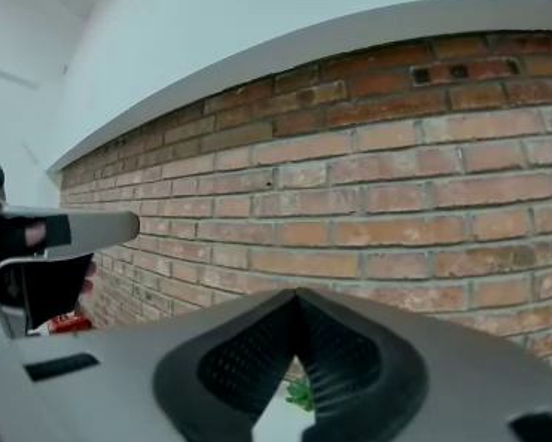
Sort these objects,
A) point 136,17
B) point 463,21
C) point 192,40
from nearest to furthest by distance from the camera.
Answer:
point 463,21 → point 192,40 → point 136,17

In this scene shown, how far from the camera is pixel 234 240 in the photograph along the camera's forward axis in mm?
519

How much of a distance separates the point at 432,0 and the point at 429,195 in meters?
0.311

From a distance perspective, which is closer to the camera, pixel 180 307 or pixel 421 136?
pixel 421 136

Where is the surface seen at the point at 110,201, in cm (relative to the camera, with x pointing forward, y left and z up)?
(85.9, 70.8, 5.8)

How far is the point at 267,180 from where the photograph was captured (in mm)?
476

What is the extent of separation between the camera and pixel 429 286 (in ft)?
1.076

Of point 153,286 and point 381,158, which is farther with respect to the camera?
point 153,286

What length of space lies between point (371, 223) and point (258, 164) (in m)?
0.269

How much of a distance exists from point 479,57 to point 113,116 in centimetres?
96.8

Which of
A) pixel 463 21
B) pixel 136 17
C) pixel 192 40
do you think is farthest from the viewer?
pixel 136 17

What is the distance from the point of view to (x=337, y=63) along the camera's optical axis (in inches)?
15.20

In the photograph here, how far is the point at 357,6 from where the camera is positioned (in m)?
0.231

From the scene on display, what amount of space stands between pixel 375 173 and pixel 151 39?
2.470 ft

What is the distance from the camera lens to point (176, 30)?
17.52 inches

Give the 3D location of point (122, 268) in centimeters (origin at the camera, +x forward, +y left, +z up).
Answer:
(79.5, 58.6, -19.9)

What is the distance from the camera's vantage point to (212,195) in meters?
0.557

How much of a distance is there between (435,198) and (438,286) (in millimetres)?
148

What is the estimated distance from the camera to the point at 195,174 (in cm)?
58.6

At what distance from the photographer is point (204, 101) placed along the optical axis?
575mm

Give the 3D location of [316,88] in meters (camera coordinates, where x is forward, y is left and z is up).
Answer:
(0.412, -0.082, 0.276)

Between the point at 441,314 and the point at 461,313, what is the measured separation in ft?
0.117
